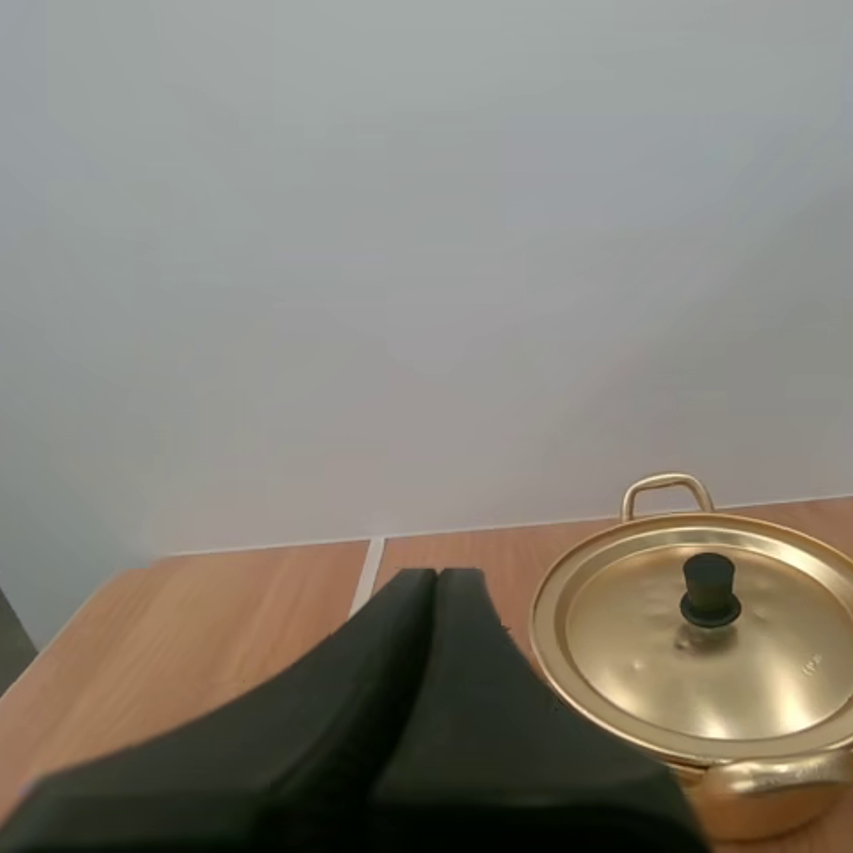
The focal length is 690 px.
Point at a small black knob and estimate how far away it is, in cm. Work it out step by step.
Location: (708, 605)
Opposite edges: (710, 553), (710, 626)
Span in pixels = 626 - 553 = 73 px
Real span ≈ 3.3 cm
Distance = focal length · real span / span in pixels = 690 · 3.3 / 73 = 31.2 cm
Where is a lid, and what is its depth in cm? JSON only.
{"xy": [717, 638], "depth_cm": 30.4}
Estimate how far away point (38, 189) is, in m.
0.44
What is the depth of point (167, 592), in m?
0.52
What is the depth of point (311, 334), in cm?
47.9
